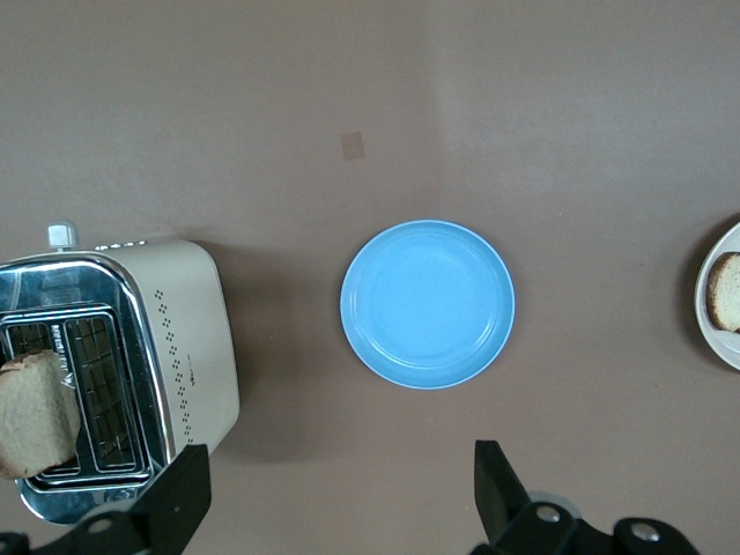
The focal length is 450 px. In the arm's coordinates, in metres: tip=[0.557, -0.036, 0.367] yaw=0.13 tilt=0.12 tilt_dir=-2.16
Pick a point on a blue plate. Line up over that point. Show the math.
Blue plate: at (428, 289)
Where the gripper would land: (388, 279)
Gap right in the picture ≈ 0.046 m
Gap up in the picture ≈ -0.012 m
Picture right, in the arm's axes = (cos(yaw), sin(yaw)) = (cos(0.13), sin(0.13)) = (0.992, 0.130)
Picture up, in the arm's axes = (-sin(yaw), cos(yaw)) = (-0.130, 0.992)
Move = gap right × picture right + gap up × picture up = 0.046 × (0.992, 0.130) + (-0.012) × (-0.130, 0.992) = (0.047, -0.006) m
Target = tip + move = (0.557, -0.036) + (0.047, -0.006) = (0.604, -0.042) m
Distance to move = √(0.047² + (-0.006)²) = 0.047 m
Lined up before the move (within 0.02 m)? 0.047 ≥ 0.02, so no
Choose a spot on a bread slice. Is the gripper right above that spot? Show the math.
Bread slice: at (39, 411)
Where the gripper would land: (388, 279)
Gap right in the picture ≈ -0.293 m
Gap up in the picture ≈ -0.079 m
Picture right, in the arm's axes = (cos(yaw), sin(yaw)) = (cos(0.13), sin(0.13)) = (0.992, 0.130)
Picture up, in the arm's axes = (-sin(yaw), cos(yaw)) = (-0.130, 0.992)
Move = gap right × picture right + gap up × picture up = -0.293 × (0.992, 0.130) + (-0.079) × (-0.130, 0.992) = (-0.280, -0.116) m
Target = tip + move = (0.557, -0.036) + (-0.280, -0.116) = (0.277, -0.152) m
Distance to move = √((-0.280)² + (-0.116)²) = 0.303 m
Lined up (within 0.02 m)? 0.303 ≥ 0.02, so no
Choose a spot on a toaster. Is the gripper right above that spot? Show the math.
Toaster: at (130, 312)
Where the gripper would land: (388, 279)
Gap right in the picture ≈ -0.207 m
Gap up in the picture ≈ 0.005 m (measured in the arm's xy plane; from this camera angle, the point appears below the landing spot)
Picture right, in the arm's axes = (cos(yaw), sin(yaw)) = (cos(0.13), sin(0.13)) = (0.992, 0.130)
Picture up, in the arm's axes = (-sin(yaw), cos(yaw)) = (-0.130, 0.992)
Move = gap right × picture right + gap up × picture up = -0.207 × (0.992, 0.130) + 0.005 × (-0.130, 0.992) = (-0.206, -0.022) m
Target = tip + move = (0.557, -0.036) + (-0.206, -0.022) = (0.351, -0.058) m
Distance to move = √((-0.206)² + (-0.022)²) = 0.207 m
Lined up (within 0.02 m)? 0.207 ≥ 0.02, so no
